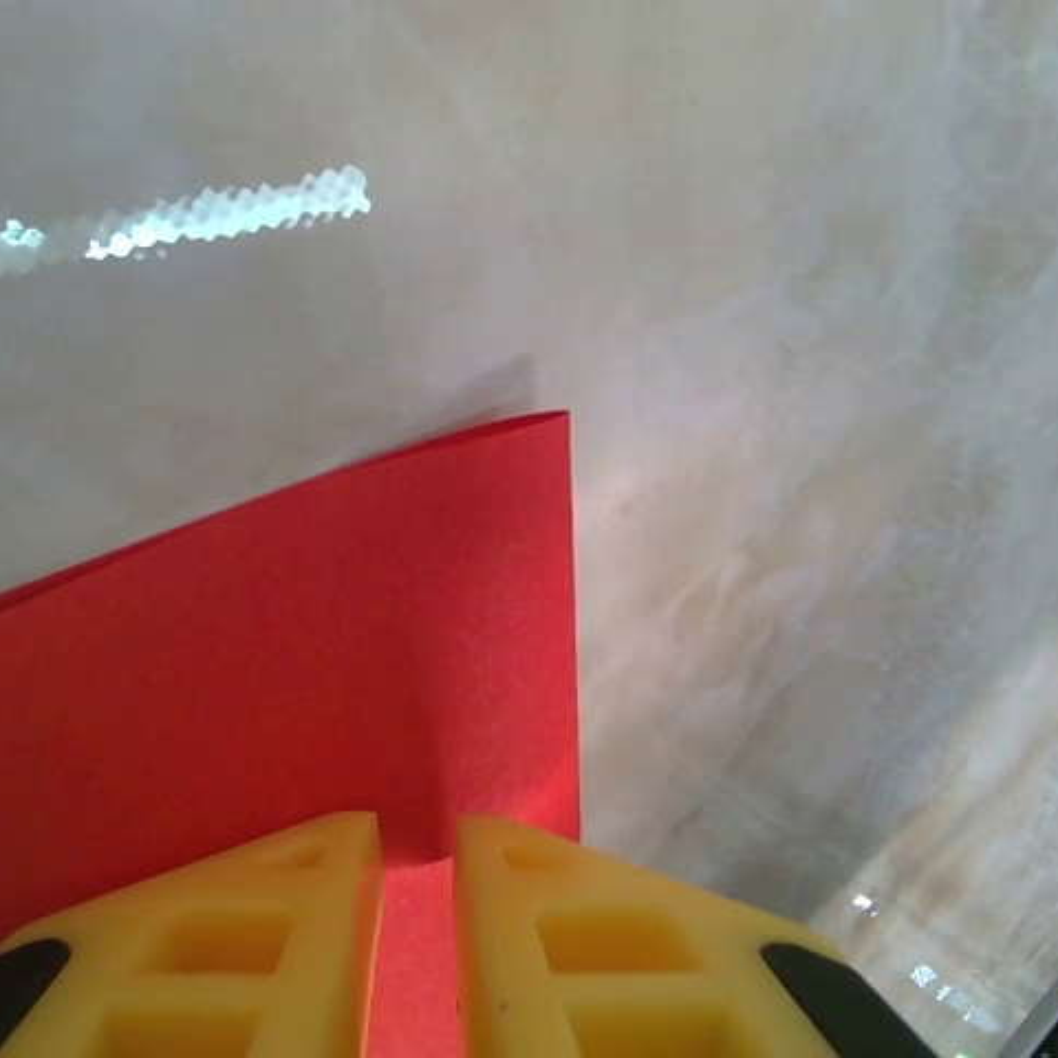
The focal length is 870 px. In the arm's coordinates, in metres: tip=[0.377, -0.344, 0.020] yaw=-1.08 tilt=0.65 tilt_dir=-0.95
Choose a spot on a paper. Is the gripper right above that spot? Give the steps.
Paper: pixel (203, 660)
Where the gripper would land: (401, 841)
Gap right in the image ≈ -0.020 m
Gap up in the image ≈ 0.029 m
Image right, in the arm's axes = (cos(yaw), sin(yaw)) = (cos(-1.08), sin(-1.08)) = (0.471, -0.882)
Image up, in the arm's axes = (-sin(yaw), cos(yaw)) = (0.882, 0.471)
Move = gap right × image right + gap up × image up = -0.020 × (0.471, -0.882) + 0.029 × (0.882, 0.471) = (0.016, 0.031) m
Goal = tip + move = (0.377, -0.344) + (0.016, 0.031) = (0.393, -0.313) m
Length of the move = √(0.016² + 0.031²) = 0.035 m
Lined up (within 0.02 m)? 0.035 ≥ 0.02, so no
